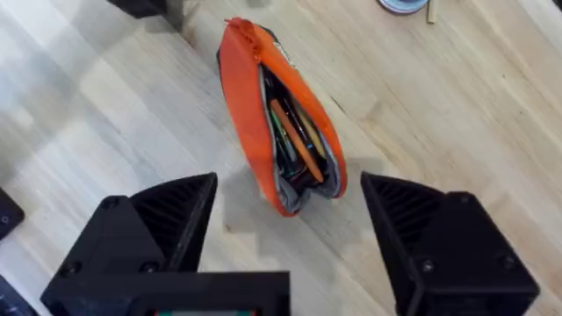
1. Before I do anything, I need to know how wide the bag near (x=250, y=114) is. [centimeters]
roughly 9.6 cm
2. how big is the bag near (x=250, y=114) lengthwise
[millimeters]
I make the bag near (x=250, y=114) about 210 mm.
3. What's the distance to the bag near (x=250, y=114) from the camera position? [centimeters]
Estimated at 33.5 cm.
